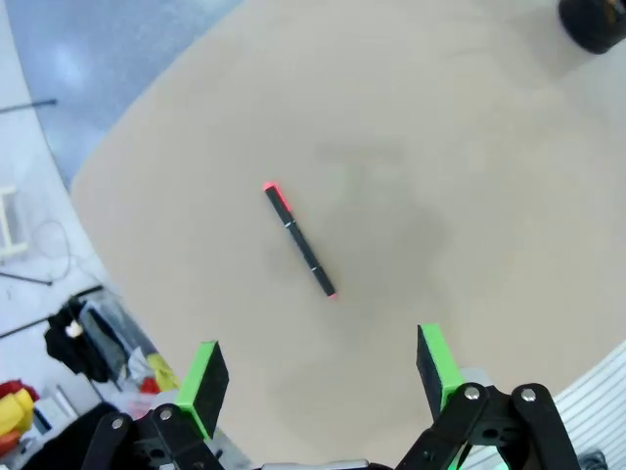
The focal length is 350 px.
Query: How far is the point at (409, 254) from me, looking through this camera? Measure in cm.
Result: About 35.0 cm
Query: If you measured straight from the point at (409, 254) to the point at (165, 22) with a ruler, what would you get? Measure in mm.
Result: About 1645 mm
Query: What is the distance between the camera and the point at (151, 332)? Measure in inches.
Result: About 16.8 in
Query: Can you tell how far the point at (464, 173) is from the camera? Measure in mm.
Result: About 328 mm
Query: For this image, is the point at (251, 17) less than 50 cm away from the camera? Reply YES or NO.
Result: YES
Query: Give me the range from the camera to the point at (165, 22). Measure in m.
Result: About 1.342 m
